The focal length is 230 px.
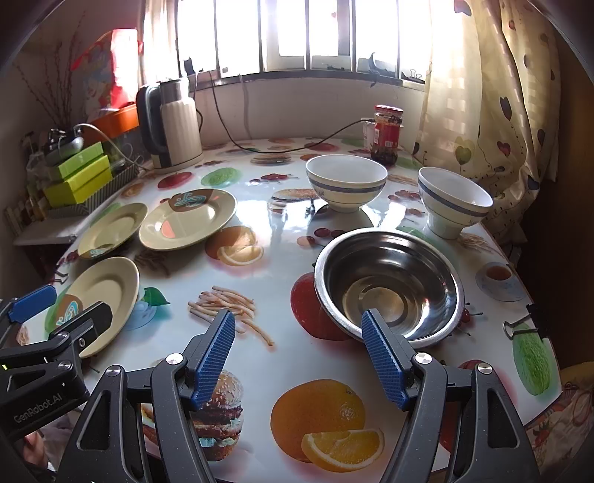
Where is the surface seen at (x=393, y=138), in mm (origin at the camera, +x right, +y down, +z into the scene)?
(215, -252, 430)

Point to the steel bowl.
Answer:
(389,282)

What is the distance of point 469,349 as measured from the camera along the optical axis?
149 millimetres

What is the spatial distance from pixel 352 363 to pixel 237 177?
15.02 inches

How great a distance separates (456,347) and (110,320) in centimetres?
27.1

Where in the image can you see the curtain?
(493,112)

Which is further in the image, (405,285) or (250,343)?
(405,285)

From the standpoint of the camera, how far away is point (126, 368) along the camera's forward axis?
144 millimetres

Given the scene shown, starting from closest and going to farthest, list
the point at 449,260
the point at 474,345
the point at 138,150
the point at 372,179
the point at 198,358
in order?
the point at 198,358, the point at 474,345, the point at 449,260, the point at 372,179, the point at 138,150

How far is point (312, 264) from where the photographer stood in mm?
238

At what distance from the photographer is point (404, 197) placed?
13.69 inches

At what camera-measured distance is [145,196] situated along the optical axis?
39.4 centimetres

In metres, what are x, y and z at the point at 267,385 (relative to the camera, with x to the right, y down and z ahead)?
(-0.021, 0.097, 0.146)

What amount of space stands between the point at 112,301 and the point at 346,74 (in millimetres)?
760

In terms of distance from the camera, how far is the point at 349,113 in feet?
1.955

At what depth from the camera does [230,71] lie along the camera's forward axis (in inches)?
20.99

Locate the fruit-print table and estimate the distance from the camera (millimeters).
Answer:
(260, 297), 208 millimeters

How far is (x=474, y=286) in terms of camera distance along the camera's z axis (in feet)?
0.658

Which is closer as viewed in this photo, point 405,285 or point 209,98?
point 405,285

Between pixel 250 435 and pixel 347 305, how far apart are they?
0.133 meters
